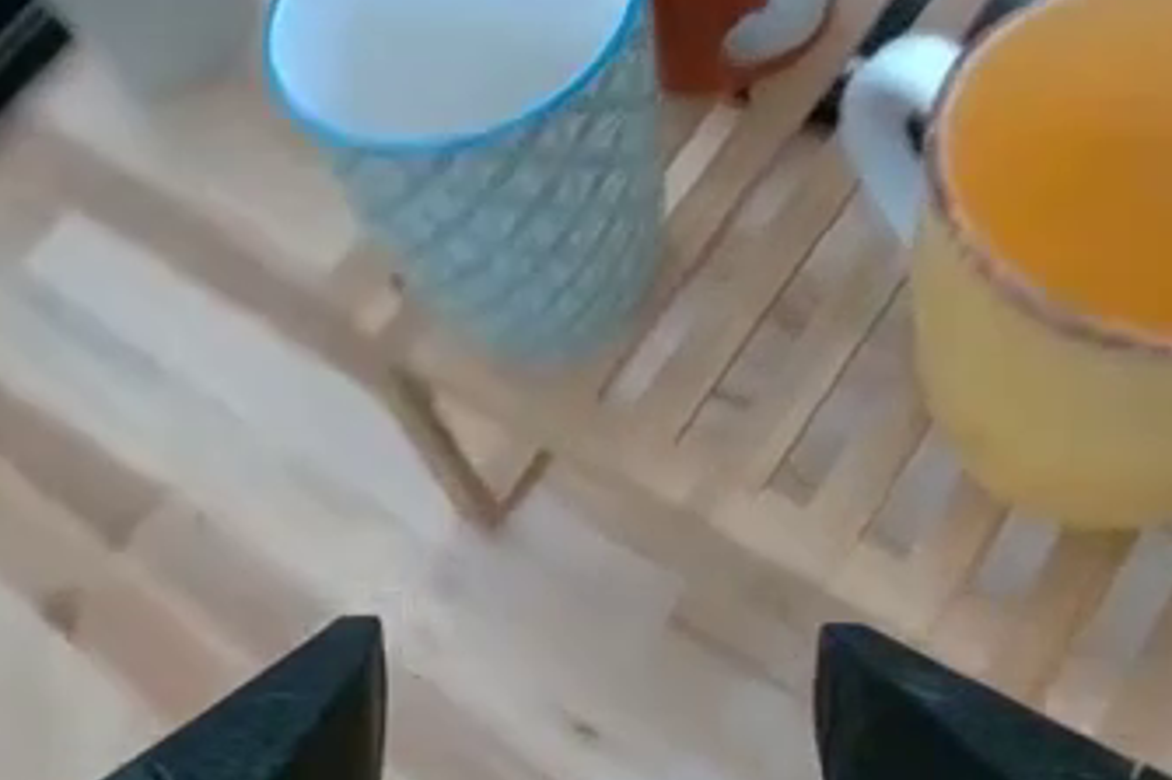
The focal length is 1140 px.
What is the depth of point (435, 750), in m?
0.459
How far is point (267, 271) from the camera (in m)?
0.595
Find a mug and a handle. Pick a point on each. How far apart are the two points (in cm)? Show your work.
Mug: pixel (460, 12), depth ≈ 25.4 cm
Handle: pixel (893, 85), depth ≈ 24.3 cm
Gap across the image ≈ 9.6 cm
Depth gap = 25.4 − 24.3 = 1.1 cm
Total distance = √(gap across the image² + depth gap²) = √(9.6² + 1.1²) = 9.7 cm
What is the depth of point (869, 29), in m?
0.348
